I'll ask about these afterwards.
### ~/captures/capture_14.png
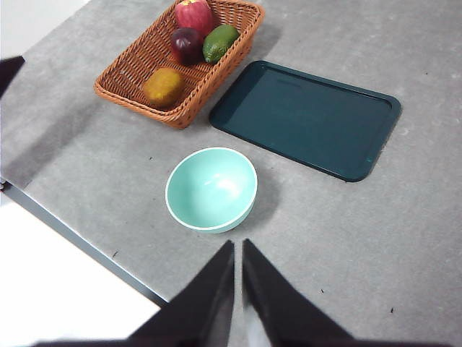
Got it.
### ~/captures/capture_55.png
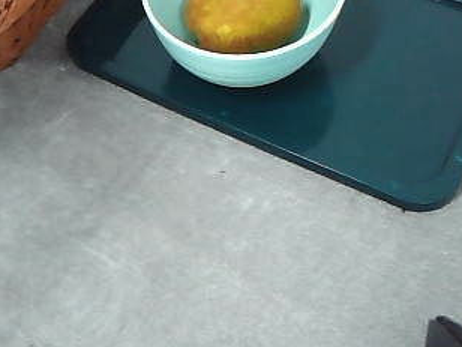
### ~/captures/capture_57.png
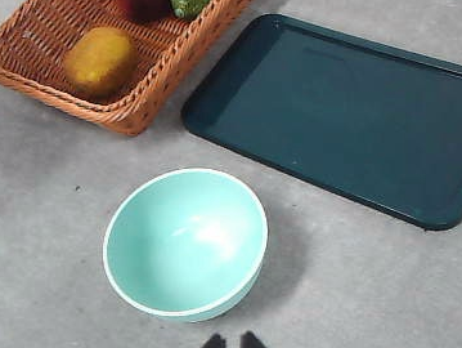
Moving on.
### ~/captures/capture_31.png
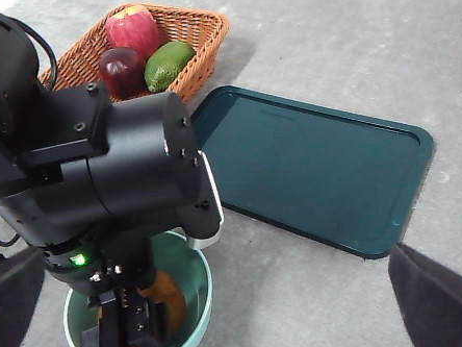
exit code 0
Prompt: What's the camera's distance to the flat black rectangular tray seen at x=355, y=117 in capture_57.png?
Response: roughly 20.0 inches

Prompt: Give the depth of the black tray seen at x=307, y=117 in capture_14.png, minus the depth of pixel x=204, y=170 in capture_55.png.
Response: 4.2 inches

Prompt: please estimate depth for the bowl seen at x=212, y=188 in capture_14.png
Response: roughly 18.0 inches

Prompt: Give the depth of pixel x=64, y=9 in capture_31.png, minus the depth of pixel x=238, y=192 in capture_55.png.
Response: 16.6 inches

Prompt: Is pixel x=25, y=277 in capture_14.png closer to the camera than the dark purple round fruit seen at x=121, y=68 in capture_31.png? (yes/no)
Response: yes

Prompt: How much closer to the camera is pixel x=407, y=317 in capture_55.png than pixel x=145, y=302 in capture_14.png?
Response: 2.2 inches

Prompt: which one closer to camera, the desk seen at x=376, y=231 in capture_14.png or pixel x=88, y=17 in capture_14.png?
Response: the desk seen at x=376, y=231 in capture_14.png

